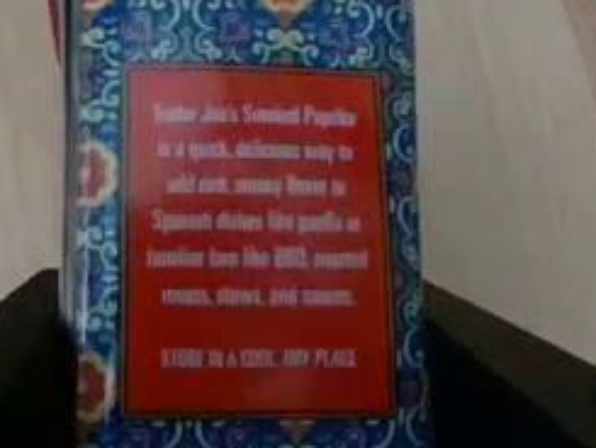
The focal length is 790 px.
Operator: Length of the straight line joining the paprika tin @ (234,239) and point (108,342)?
Robot: About 17 mm
Operator: Length of the straight line joining point (298,261) and point (329,342)?
Robot: About 9 mm
Operator: Length of the straight line joining point (276,364) and point (263,32)?
Robot: About 36 mm
Operator: Length of the straight line joining point (509,166) and point (310,373)?
Robot: About 104 mm
Operator: Need depth of the paprika tin @ (234,239) from the camera.
Robot: About 85 mm
Operator: i need the depth for point (298,261)
Robot: About 86 mm
Operator: Could you check which is nearer to the camera, point (509,166) or point (276,364)?
Robot: Point (276,364)
Operator: Find the depth of point (263,32).
Robot: About 88 mm
